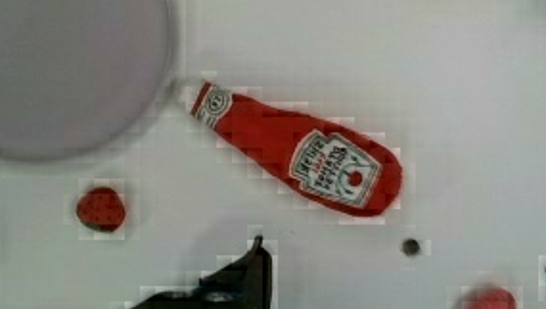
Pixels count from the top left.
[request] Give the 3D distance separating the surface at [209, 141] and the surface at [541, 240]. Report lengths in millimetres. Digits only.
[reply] 299
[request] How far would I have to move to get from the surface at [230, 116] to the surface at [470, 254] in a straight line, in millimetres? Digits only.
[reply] 238
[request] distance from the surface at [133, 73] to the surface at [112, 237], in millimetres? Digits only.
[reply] 136
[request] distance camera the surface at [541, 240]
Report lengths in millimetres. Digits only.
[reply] 506
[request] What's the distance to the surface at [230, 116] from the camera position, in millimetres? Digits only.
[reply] 480
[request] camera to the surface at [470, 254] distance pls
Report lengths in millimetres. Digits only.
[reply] 506
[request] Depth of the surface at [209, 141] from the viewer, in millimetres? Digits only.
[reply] 497
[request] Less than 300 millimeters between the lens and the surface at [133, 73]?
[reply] No.
